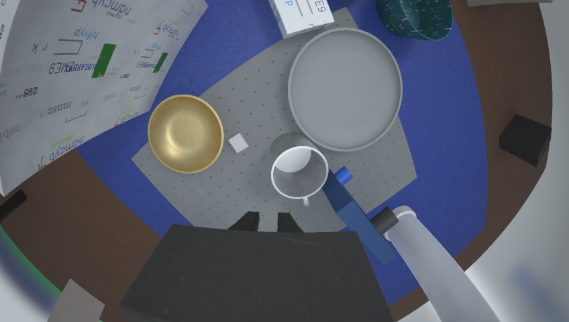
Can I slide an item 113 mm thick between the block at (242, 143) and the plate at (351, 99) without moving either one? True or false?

false

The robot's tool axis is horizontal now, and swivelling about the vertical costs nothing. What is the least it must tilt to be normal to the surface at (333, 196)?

0°

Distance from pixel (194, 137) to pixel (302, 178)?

175 mm

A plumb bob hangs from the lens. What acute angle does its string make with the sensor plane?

66°

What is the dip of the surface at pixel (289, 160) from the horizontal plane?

0°

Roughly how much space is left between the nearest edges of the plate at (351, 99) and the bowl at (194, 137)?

96 mm

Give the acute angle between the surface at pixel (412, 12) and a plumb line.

90°

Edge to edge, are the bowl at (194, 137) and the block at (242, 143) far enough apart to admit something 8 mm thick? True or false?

true

